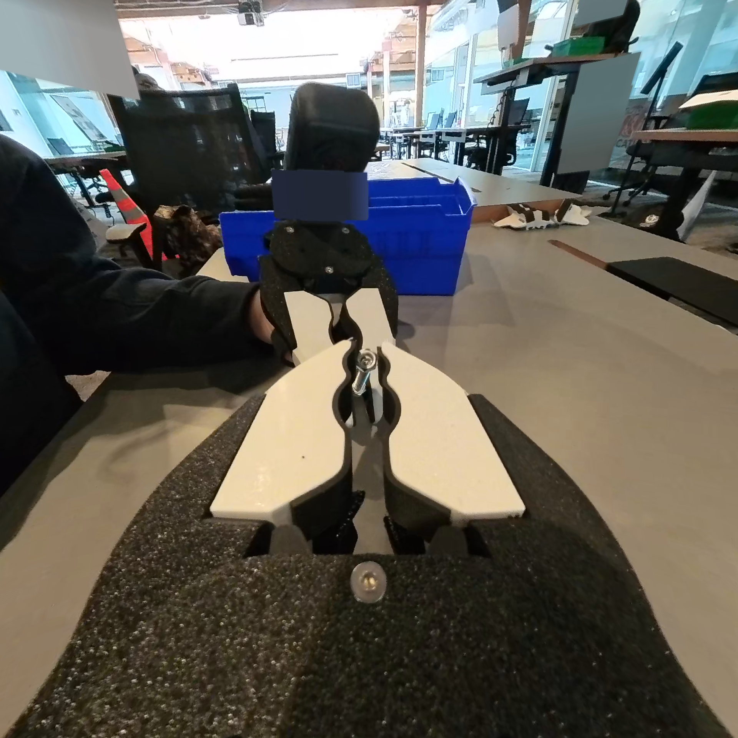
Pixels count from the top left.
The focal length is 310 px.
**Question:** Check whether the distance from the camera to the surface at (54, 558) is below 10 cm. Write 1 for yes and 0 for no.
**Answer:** 0

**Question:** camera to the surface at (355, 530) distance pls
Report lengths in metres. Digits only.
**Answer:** 0.166

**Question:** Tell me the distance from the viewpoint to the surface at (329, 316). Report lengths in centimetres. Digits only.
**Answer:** 19.7

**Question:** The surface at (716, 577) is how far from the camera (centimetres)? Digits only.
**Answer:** 14.0

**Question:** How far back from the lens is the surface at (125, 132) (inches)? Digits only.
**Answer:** 45.4

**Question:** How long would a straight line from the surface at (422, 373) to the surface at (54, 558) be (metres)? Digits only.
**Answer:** 0.216

